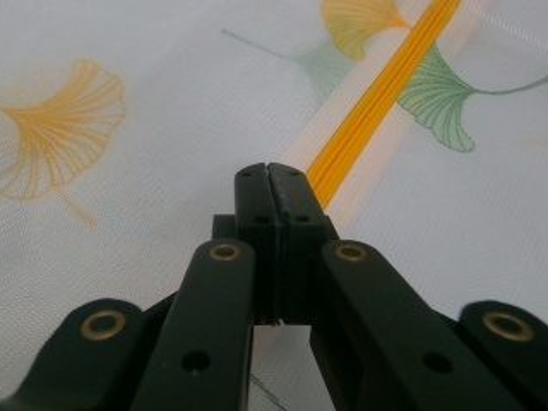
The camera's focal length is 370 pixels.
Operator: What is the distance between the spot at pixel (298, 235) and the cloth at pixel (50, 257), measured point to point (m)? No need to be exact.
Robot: Looks like 0.07 metres.
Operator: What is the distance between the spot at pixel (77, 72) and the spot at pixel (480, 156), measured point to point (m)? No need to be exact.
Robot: Looks like 0.14 metres.
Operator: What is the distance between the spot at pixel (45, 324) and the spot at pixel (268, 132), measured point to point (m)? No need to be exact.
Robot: Looks like 0.09 metres.
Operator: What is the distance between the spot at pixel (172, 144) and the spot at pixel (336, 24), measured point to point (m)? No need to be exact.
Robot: Looks like 0.08 metres.
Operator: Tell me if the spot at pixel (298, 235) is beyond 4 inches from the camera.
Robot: Nope
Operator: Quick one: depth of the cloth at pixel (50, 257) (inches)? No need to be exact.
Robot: About 4 inches from the camera.
